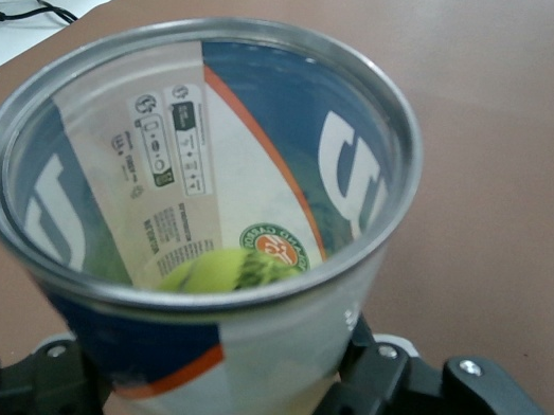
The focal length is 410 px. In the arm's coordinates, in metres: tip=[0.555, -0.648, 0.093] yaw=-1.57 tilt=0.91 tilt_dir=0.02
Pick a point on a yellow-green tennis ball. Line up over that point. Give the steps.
Yellow-green tennis ball: at (219, 272)
Where the gripper would land: (247, 394)
Offset right in the image: about -0.007 m
Offset up in the image: about 0.024 m
Image right, in the arm's axes = (cos(yaw), sin(yaw)) = (cos(-1.57), sin(-1.57)) = (0.001, -1.000)
Image up, in the arm's axes = (-sin(yaw), cos(yaw)) = (1.000, 0.001)
Move = offset right * image right + offset up * image up = -0.007 * (0.001, -1.000) + 0.024 * (1.000, 0.001) = (0.024, 0.007) m
Goal = tip + move = (0.555, -0.648) + (0.024, 0.007) = (0.579, -0.641) m
Distance to move = sqrt(0.024^2 + 0.007^2) = 0.025 m
Lined up before moving (within 0.02 m)? 0.025 >= 0.02, so no
